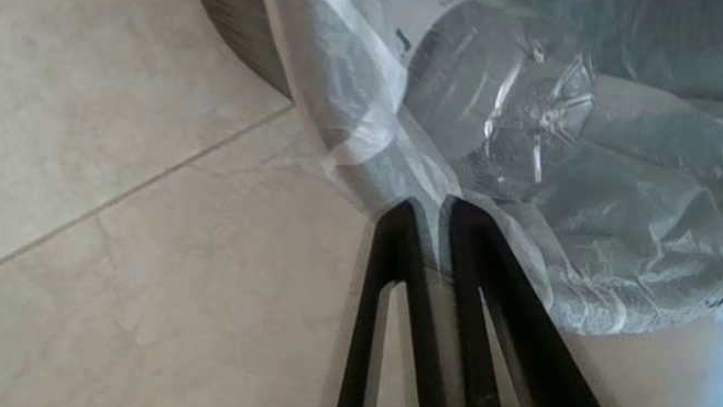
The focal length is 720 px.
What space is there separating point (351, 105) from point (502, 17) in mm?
125

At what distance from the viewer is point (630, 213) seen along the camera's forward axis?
0.24 meters

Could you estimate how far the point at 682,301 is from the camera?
226 mm

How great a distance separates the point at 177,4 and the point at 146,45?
2.9cm

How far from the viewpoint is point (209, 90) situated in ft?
1.45

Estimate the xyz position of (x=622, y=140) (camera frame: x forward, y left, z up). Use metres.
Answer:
(0.252, -0.091, 0.022)

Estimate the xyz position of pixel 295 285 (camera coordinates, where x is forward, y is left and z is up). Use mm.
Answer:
(500, 48, -57)

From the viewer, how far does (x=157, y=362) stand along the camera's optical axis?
0.47 meters

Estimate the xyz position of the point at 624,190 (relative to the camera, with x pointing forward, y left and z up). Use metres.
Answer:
(0.242, -0.088, 0.004)

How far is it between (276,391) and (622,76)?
348mm

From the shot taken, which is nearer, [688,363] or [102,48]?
[102,48]

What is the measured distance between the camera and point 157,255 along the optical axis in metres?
0.45

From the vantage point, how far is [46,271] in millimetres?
426

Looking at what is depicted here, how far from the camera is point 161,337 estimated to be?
1.530 ft

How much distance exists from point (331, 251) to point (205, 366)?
0.12 meters

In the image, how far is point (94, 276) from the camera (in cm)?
43.9

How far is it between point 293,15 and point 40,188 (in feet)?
1.09

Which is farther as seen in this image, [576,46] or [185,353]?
[185,353]

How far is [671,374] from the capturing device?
664 mm

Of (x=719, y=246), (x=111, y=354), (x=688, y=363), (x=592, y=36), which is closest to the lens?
(x=719, y=246)

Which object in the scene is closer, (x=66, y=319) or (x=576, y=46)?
(x=576, y=46)

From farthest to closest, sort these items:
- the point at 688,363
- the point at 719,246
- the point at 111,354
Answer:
1. the point at 688,363
2. the point at 111,354
3. the point at 719,246

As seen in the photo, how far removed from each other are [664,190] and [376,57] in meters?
0.15
